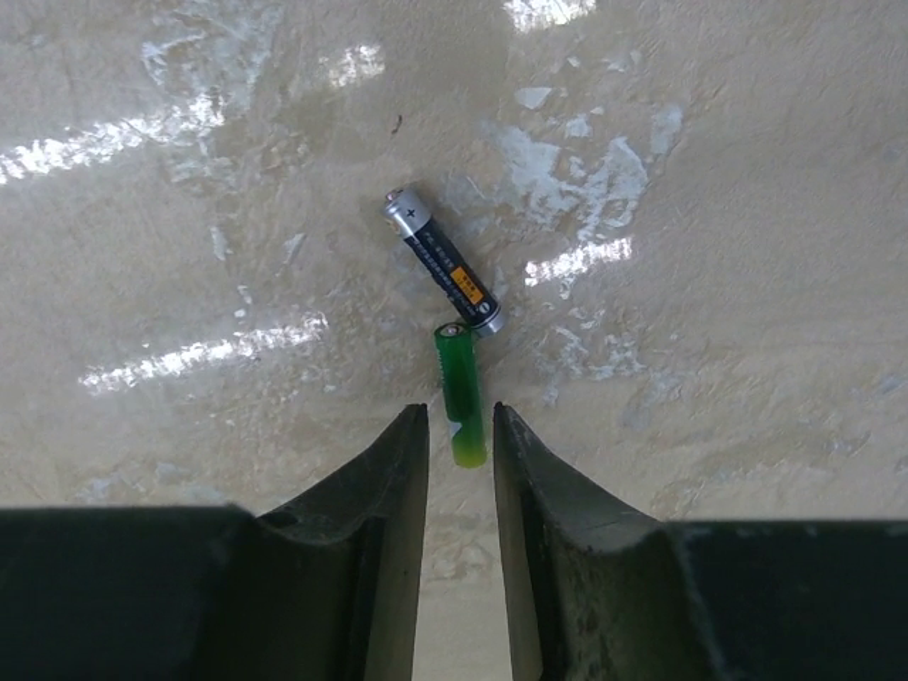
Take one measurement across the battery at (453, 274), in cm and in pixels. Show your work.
Physical size ≈ 4.5 cm
Opposite edges: (391, 191), (496, 331)
Size in pixels = √((496 - 391)² + (331 - 191)²) = 175 px
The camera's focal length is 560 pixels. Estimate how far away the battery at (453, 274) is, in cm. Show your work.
Distance = focal length · physical size / size in pixels = 560 · 4.5 / 175 = 14.4 cm
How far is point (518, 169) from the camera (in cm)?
13.6
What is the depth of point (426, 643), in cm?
21.2
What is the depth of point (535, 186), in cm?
13.8
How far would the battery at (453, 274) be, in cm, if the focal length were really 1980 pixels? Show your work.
Distance = focal length · physical size / size in pixels = 1980 · 4.5 / 175 = 50.9 cm
